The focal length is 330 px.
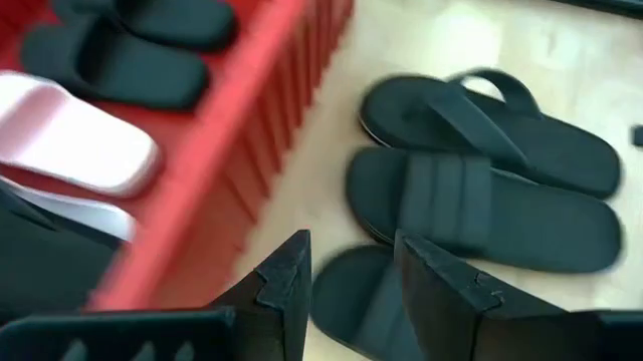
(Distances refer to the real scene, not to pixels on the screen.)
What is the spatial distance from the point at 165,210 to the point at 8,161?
31.0 cm

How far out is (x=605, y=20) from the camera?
0.44 meters

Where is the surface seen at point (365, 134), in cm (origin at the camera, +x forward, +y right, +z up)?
(38.3, 4.8, 5.7)

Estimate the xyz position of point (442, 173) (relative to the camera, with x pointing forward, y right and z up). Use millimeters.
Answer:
(301, 110, 9)

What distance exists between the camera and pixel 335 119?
1.286 feet

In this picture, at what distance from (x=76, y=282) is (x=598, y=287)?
47.0cm

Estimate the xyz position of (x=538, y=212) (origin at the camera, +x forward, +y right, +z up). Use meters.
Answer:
(0.312, 0.207, -0.028)

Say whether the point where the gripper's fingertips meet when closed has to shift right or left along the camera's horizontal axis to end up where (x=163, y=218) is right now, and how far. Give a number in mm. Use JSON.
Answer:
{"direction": "left", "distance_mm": 80}

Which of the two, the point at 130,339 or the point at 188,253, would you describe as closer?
the point at 130,339

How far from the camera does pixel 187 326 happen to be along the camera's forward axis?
35mm

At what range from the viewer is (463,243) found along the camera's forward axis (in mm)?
271

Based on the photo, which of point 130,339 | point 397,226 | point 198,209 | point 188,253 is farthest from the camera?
point 397,226

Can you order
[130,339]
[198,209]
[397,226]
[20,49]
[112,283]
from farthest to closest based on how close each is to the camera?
[20,49], [397,226], [198,209], [112,283], [130,339]

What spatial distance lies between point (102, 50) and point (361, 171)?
33.0 cm

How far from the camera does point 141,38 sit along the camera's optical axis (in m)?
0.40

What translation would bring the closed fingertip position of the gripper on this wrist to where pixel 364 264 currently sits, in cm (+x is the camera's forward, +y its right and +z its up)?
(19.2, 2.7, -5.6)

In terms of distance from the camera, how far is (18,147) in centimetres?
32.9

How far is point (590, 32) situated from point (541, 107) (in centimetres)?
15.6

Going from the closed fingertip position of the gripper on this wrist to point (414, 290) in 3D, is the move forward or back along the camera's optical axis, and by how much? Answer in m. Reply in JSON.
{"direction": "back", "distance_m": 0.021}

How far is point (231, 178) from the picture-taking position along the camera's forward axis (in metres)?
0.21

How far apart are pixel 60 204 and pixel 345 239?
0.937 feet

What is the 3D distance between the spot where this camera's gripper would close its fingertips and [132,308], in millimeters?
95

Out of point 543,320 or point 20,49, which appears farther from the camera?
point 20,49

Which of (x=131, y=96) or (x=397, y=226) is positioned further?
(x=131, y=96)

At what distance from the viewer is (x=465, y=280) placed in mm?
69

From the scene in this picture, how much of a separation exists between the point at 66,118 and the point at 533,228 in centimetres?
49.1

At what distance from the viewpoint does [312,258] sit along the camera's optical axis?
0.33 metres
